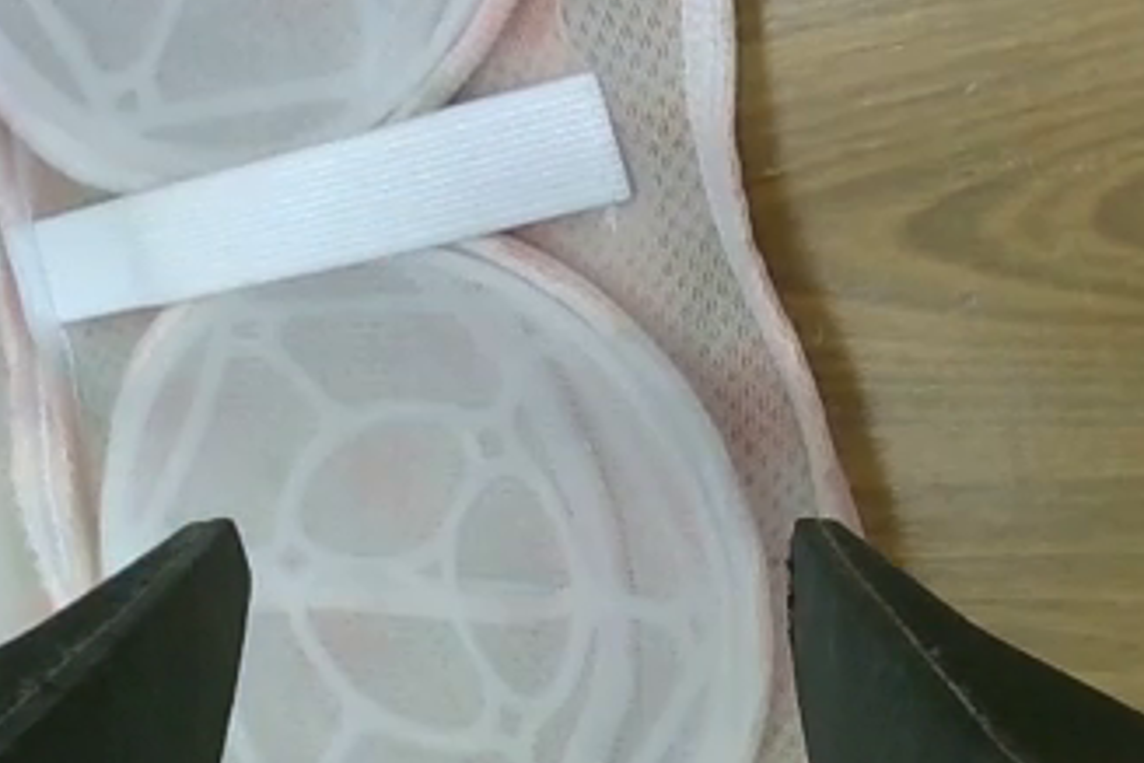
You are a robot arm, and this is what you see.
The real width of the strap near (498, 162) is roughly 2.1cm.
The camera sees the strap near (498, 162) at a depth of 23.4cm.
